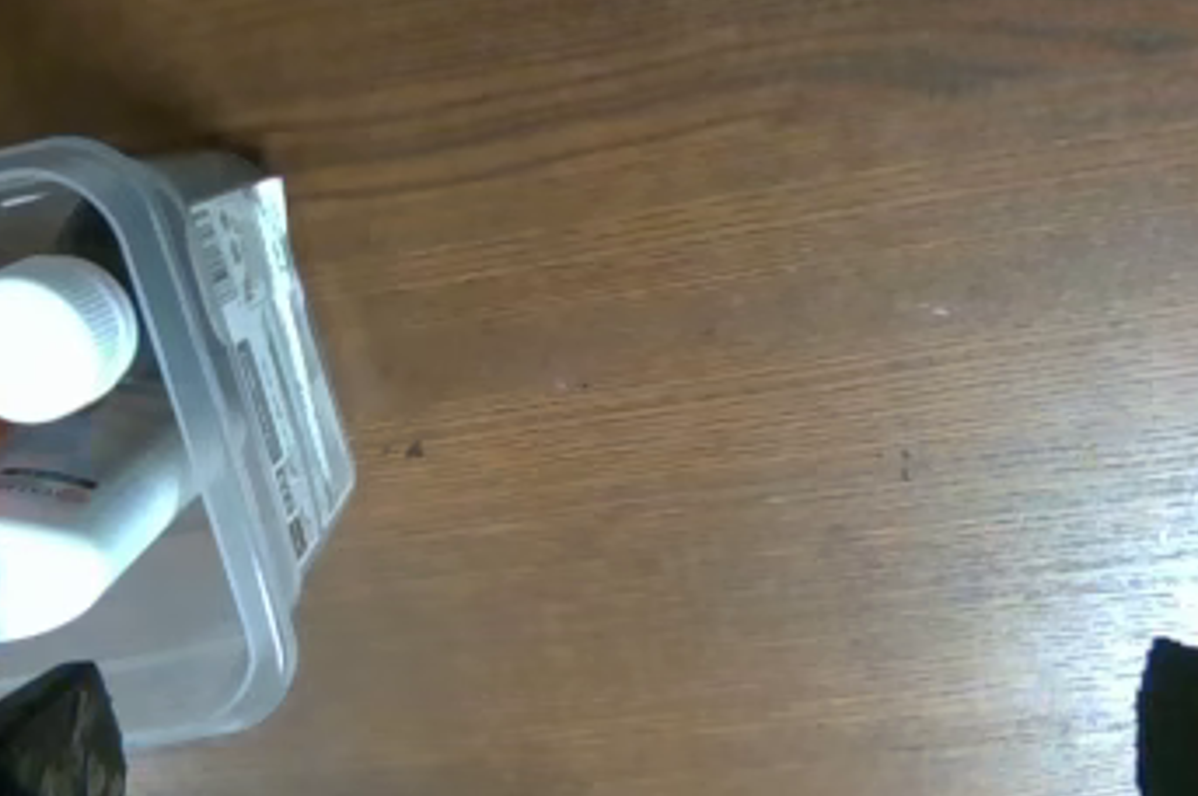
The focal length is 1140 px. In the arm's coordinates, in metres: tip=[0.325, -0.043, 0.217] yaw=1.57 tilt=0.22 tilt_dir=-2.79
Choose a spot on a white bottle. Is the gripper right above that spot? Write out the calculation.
White bottle: at (22, 535)
Going straight down, the gripper lands at: (651, 257)
Gap right in the image ~ -0.131 m
Gap up in the image ~ -0.045 m
Image right, in the arm's axes = (cos(yaw), sin(yaw)) = (cos(1.57), sin(1.57)) = (0.001, 1.000)
Image up, in the arm's axes = (-sin(yaw), cos(yaw)) = (-1.000, 0.001)
Move = gap right * image right + gap up * image up = -0.131 * (0.001, 1.000) + (-0.045) * (-1.000, 0.001) = (0.045, -0.131) m
Target = tip + move = (0.325, -0.043) + (0.045, -0.131) = (0.370, -0.174) m
Length of the move = sqrt(0.045**2 + (-0.131)**2) = 0.139 m
Lined up (within 0.02 m)? 0.139 >= 0.02, so no
